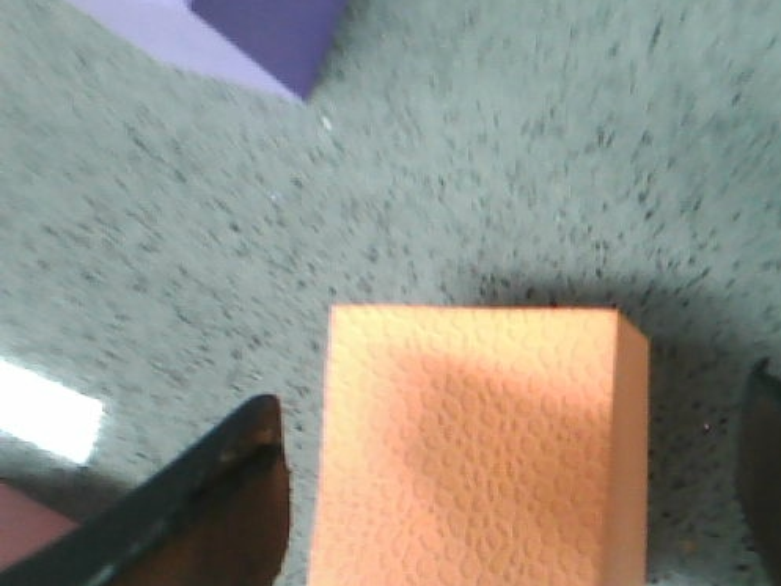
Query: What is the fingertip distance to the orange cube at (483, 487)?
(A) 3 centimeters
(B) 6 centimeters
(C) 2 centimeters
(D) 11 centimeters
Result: A
